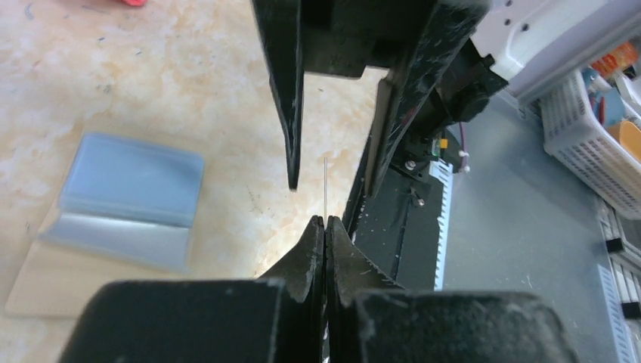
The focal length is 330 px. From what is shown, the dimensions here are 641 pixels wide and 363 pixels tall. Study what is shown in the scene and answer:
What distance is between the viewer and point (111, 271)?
0.796 feet

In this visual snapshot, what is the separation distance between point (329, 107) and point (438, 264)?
0.243 metres

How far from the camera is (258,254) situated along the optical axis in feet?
0.996

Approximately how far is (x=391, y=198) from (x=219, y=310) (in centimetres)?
39.2

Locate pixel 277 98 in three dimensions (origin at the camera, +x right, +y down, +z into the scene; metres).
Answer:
(-0.024, -0.042, 0.166)

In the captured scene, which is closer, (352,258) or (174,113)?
(352,258)

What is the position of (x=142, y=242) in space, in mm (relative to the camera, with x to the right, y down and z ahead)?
(-145, 48, 256)

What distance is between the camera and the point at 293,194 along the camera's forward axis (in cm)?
35.0

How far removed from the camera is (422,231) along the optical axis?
1.340ft

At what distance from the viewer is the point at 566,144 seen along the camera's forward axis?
63.1 cm

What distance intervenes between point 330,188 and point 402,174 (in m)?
0.115

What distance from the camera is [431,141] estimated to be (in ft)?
1.575

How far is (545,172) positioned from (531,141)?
7.3 centimetres

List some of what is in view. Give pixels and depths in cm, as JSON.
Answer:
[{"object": "card holder", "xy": [125, 200], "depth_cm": 26.0}]

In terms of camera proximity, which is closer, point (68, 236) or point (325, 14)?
point (325, 14)

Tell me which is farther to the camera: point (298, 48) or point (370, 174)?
point (370, 174)

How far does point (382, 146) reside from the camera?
0.181 m

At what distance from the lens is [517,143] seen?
637mm
